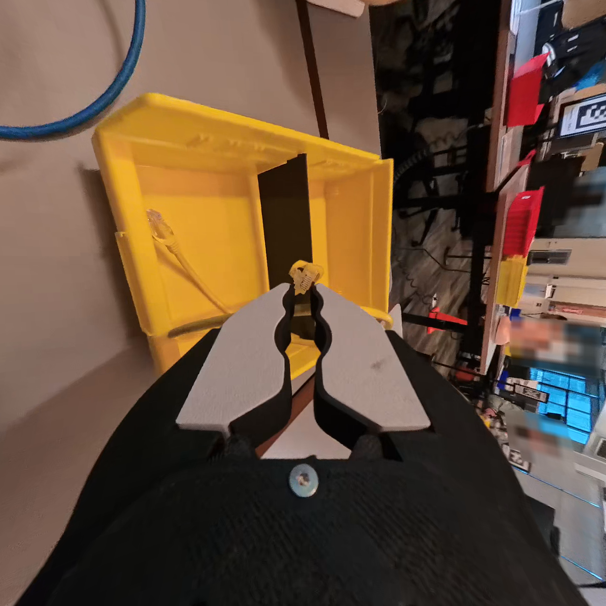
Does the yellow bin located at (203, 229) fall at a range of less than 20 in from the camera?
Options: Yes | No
Yes
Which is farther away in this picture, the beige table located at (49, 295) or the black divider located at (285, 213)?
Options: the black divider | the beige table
the black divider
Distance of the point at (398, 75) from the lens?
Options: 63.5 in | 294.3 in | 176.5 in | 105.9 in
63.5 in
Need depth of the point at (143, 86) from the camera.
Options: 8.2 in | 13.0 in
8.2 in
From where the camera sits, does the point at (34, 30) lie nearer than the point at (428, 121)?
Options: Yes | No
Yes
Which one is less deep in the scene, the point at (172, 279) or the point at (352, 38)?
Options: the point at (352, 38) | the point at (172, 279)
the point at (172, 279)
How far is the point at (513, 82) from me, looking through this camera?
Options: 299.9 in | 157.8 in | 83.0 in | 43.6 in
43.6 in
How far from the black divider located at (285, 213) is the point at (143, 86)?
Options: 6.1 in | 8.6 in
6.1 in
